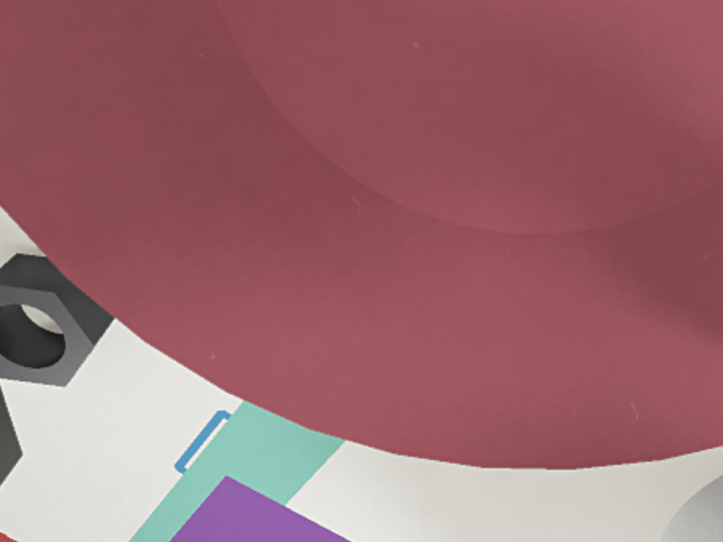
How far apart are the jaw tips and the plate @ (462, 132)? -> 1.6 inches
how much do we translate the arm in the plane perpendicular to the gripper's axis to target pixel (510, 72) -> right 0.4 inches / up 1.2 inches
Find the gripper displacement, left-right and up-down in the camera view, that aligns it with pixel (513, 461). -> right 0.5 inches / down 1.1 inches
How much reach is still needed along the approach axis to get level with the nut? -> 1.3 inches
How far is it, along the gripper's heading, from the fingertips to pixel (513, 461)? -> 0.7 inches
